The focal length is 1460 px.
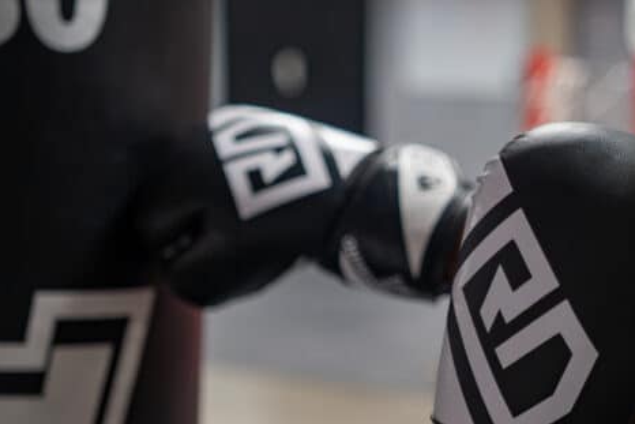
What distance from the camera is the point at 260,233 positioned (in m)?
1.35

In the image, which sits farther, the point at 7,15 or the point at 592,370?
the point at 7,15

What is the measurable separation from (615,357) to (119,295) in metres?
0.61

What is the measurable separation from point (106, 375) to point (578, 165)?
606mm

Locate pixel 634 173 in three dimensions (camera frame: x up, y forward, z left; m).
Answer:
(0.02, 0.88, -0.19)

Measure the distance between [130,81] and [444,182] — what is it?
30cm

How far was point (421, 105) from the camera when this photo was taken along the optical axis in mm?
9273

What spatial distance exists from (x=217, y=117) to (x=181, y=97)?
0.04 metres

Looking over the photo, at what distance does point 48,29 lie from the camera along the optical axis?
130 cm

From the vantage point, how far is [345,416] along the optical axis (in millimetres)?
4452

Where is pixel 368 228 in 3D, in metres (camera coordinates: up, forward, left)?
(-0.02, 1.34, -0.05)

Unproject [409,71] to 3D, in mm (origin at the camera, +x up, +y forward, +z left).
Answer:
(897, 9303, -589)

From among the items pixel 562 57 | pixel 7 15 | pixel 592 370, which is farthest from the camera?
pixel 562 57

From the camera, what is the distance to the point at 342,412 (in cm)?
450

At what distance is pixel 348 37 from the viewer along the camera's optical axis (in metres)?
9.52

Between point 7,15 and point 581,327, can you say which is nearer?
point 581,327

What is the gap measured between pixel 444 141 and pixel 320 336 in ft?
11.7

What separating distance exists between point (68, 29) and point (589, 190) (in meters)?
0.60

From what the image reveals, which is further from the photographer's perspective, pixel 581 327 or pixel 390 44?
pixel 390 44

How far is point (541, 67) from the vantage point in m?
7.08

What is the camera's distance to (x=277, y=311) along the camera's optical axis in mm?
6357

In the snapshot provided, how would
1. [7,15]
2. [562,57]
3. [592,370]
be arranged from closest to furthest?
[592,370], [7,15], [562,57]

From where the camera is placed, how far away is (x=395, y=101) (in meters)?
9.40
